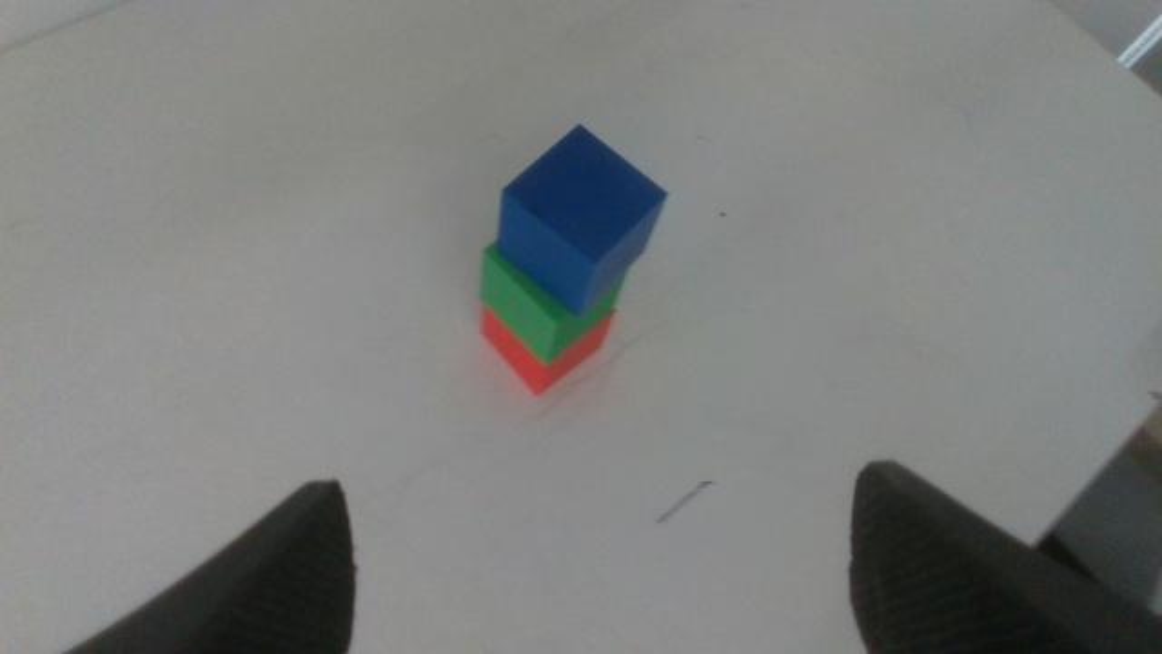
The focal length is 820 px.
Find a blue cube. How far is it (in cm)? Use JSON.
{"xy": [578, 202], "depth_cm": 34.6}
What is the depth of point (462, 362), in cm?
46.7
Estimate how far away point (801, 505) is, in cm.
45.0
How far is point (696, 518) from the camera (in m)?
0.440
